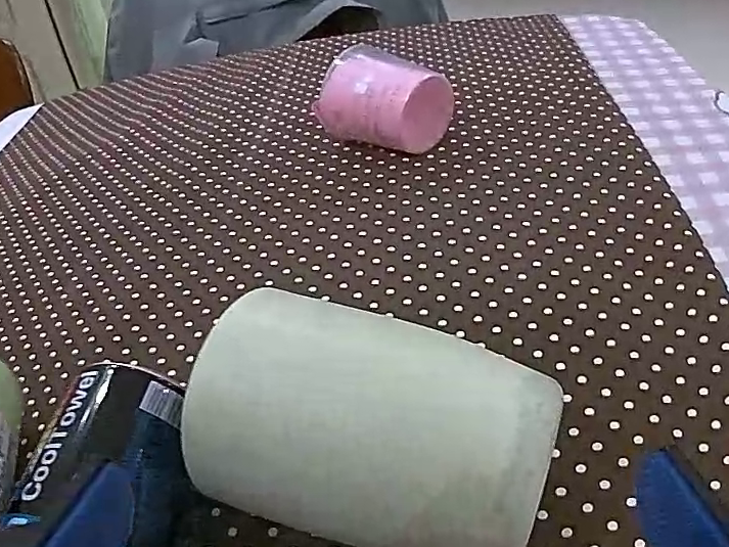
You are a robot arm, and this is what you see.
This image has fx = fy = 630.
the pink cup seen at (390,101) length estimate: 0.085 meters
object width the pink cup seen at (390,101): 0.057 meters
